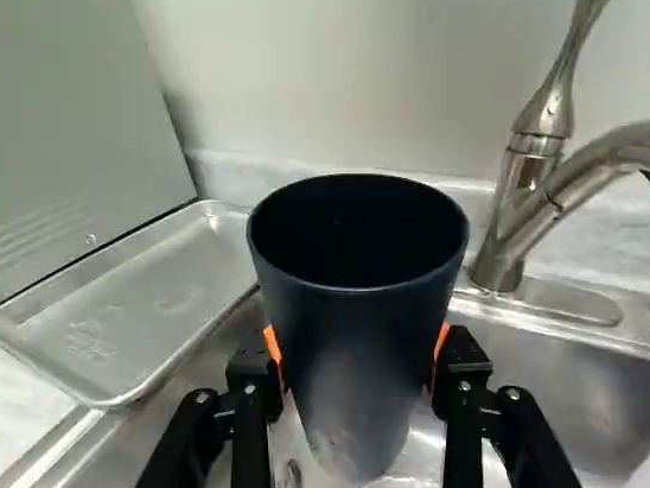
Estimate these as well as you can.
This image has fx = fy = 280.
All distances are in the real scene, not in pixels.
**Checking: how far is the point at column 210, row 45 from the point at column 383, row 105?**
27.0 centimeters

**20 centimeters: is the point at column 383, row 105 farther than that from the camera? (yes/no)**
yes

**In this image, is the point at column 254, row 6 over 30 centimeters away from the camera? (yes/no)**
yes

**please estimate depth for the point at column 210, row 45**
44.9 centimeters

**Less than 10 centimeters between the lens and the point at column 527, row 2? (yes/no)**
no

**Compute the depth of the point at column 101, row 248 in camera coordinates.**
41.0 centimeters

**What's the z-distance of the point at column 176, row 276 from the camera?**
38.2 centimeters

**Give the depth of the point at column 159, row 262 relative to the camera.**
40.6 centimeters

